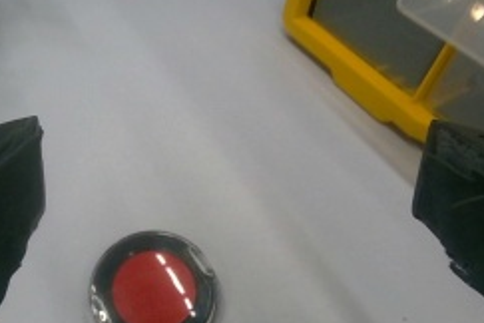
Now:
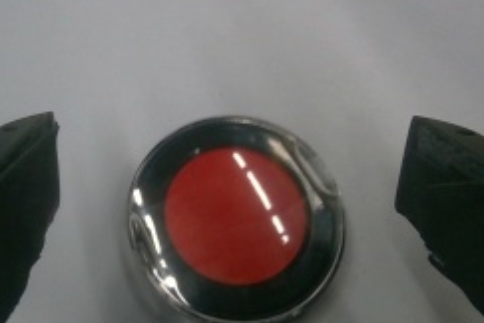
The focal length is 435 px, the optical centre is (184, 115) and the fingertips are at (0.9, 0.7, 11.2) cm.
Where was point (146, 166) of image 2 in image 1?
[100, 265]
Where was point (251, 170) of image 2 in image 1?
[166, 264]
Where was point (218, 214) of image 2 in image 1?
[144, 291]
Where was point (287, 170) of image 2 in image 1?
[186, 262]
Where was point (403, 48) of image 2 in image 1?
[260, 181]
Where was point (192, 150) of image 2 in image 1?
[128, 253]
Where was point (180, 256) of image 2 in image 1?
[122, 319]
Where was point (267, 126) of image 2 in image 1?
[175, 236]
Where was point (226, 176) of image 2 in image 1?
[149, 269]
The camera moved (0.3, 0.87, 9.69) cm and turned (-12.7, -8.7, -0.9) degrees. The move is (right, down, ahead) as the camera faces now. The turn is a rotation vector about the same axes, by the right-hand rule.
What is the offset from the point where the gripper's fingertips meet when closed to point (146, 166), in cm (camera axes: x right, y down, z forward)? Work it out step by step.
Match in image 1: (100, 265)
Lens distortion: small
Corrected for the turn = (100, 265) rotated by (12.7, 8.7, 0.9) degrees = (168, 161)
Shift in x = 168 - 146 = 22 px
Pixels from centre = 168 - 184 = -16 px
Depth = (focal length * move right - pixels from centre * move ahead) / shift = (435 * 0.3 - (-16) * 9.69) / 22 = (130.5 - (-155.04)) / 22 = 285.54 / 22 = 13.0 cm
Right of the camera = (x - centre x) * depth / focal length = (146 - 184) * 13.0 / 435 = -1.1 cm
Down from the camera = (y - centre y) * depth / focal length = (166 - 115) * 13.0 / 435 = 1.5 cm
Offset = (right, down, depth) - fingertips = (-1.1, 1.5, 13.0) - (0.9, 0.7, 11.2) = (-2.0, 0.8, 1.8) cm
Between the fingers? maybe
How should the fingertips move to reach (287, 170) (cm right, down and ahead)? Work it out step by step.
Match in image 1: (186, 262)
Lens distortion: small
Corrected for the turn = (186, 262) rotated by (12.7, 8.7, 0.9) degrees = (250, 162)
Shift in x = 250 - 287 = -37 px
Pixels from centre = 250 - 184 = 66 px
Depth = (focal length * move right - pixels from centre * move ahead) / shift = (435 * 0.3 - 66 * 9.69) / (-37) = (130.5 - 639.54) / (-37) = -509.04 / (-37) = 13.8 cm
Right of the camera = (x - centre x) * depth / focal length = (287 - 184) * 13.8 / 435 = 3.3 cm
Down from the camera = (y - centre y) * depth / focal length = (170 - 115) * 13.8 / 435 = 1.7 cm
Offset = (right, down, depth) - fingertips = (3.3, 1.7, 13.8) - (0.9, 0.7, 11.2) = (2.4, 1.0, 2.6) cm
Between the fingers? no
